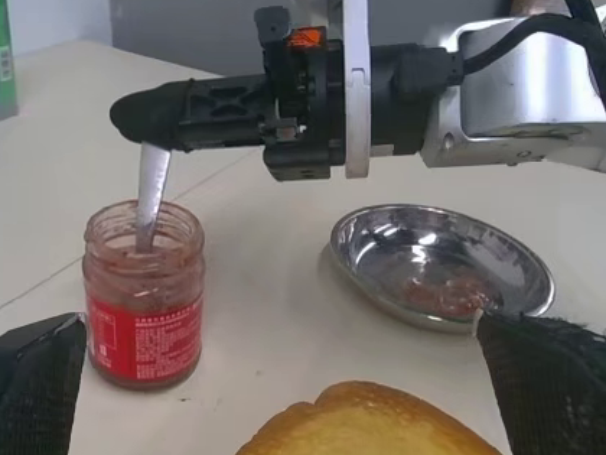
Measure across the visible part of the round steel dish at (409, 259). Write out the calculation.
Physical span ≈ 13.4 cm
Edge pixels: (330, 233), (548, 306)
Span in pixels = √((548 − 330)² + (306 − 233)²) = 230 px
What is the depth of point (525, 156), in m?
0.24
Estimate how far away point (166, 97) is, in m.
0.26
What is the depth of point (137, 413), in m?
0.27
